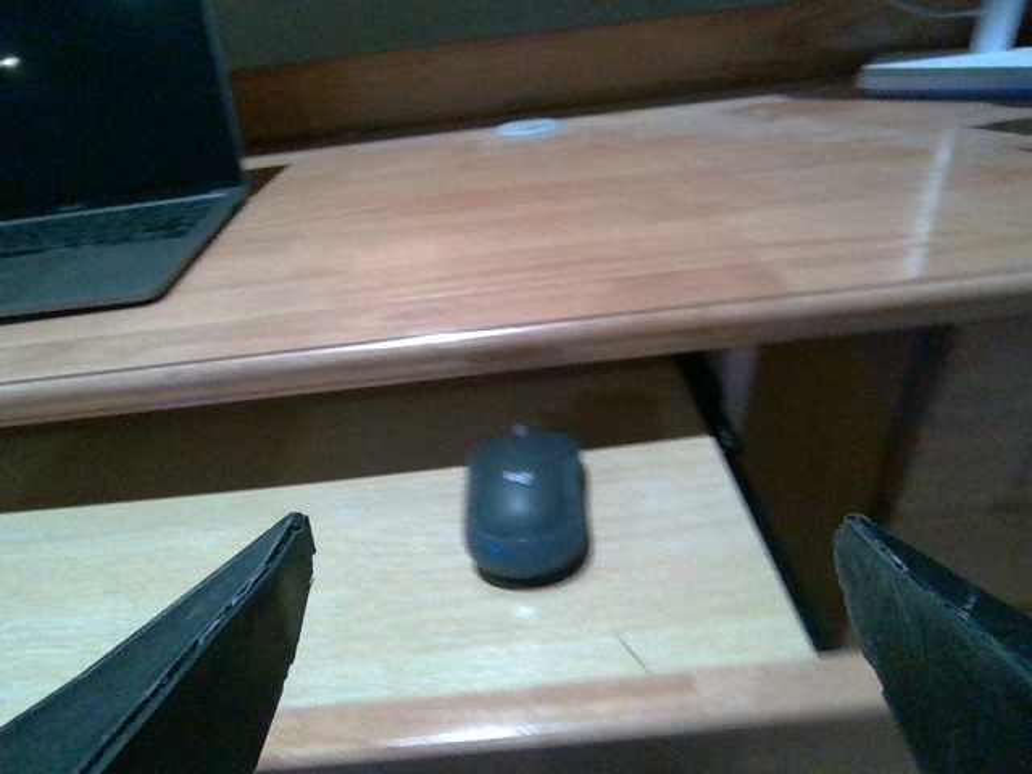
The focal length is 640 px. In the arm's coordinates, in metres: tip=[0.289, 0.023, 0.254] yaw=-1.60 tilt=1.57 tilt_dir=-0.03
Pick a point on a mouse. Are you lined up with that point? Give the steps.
Mouse: pixel (524, 507)
Where the gripper would land if lowered straight down: below the image
Error right in the image: about -0.019 m
Error up in the image: about 0.137 m
Image right, in the arm's axes = (cos(yaw), sin(yaw)) = (cos(-1.60), sin(-1.60)) = (-0.029, -1.000)
Image up, in the arm's axes = (-sin(yaw), cos(yaw)) = (1.000, -0.029)
Move = error right * image right + error up * image up = -0.019 * (-0.029, -1.000) + 0.137 * (1.000, -0.029) = (0.138, 0.015) m
Goal = tip + move = (0.289, 0.023) + (0.138, 0.015) = (0.427, 0.038) m
Distance to move = sqrt(0.138^2 + 0.015^2) = 0.139 m
Lined up (within 0.02 m)? 0.139 >= 0.02, so no
